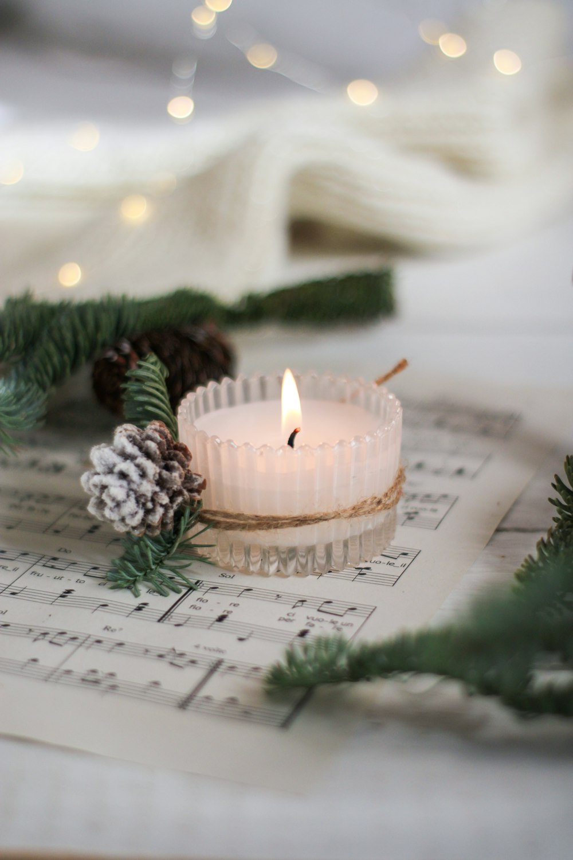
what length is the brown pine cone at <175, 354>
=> The span of the brown pine cone at <175, 354> along its longest direction is 2.1 inches.
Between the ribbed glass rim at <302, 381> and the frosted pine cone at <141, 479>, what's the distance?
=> The vector from the ribbed glass rim at <302, 381> to the frosted pine cone at <141, 479> has a length of 3.8 inches.
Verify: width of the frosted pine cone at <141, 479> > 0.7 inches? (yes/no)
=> yes
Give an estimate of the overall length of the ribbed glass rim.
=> The longest visible dimension of the ribbed glass rim is 2.9 inches.
